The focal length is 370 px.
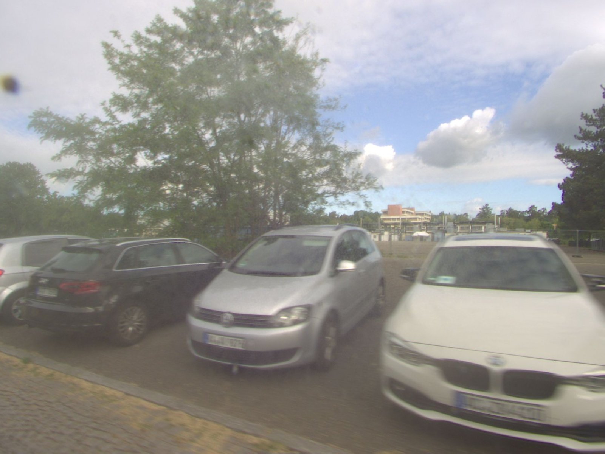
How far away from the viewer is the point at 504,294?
11.2ft

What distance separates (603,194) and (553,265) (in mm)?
42142

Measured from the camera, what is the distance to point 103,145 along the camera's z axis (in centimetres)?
1111

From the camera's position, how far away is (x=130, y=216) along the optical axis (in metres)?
10.2

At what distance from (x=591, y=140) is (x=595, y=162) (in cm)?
362

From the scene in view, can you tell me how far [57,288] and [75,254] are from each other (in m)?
0.97

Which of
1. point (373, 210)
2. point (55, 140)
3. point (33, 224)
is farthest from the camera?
point (33, 224)

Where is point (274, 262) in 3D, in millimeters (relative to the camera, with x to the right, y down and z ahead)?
(-467, 568, 6177)

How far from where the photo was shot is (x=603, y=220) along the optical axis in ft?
114

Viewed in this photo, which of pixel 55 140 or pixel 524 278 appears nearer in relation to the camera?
pixel 524 278

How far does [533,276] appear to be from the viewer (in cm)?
395

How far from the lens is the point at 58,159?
10307mm

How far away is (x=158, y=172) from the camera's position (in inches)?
496

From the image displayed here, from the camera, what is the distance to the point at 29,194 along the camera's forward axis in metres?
49.9

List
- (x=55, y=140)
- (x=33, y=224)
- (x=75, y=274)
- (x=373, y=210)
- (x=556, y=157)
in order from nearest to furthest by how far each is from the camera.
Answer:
(x=75, y=274), (x=55, y=140), (x=373, y=210), (x=556, y=157), (x=33, y=224)

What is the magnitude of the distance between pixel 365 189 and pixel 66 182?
10213 mm

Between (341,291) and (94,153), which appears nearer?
(341,291)

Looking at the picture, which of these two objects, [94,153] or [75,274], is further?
[94,153]

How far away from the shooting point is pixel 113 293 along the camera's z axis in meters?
4.82

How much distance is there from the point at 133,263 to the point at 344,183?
11.4 metres

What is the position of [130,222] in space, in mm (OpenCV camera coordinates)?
(-5138, -131, 10919)

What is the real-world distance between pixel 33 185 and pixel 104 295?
201 ft

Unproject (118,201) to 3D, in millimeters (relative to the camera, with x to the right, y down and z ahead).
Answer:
(-6091, -819, 12067)
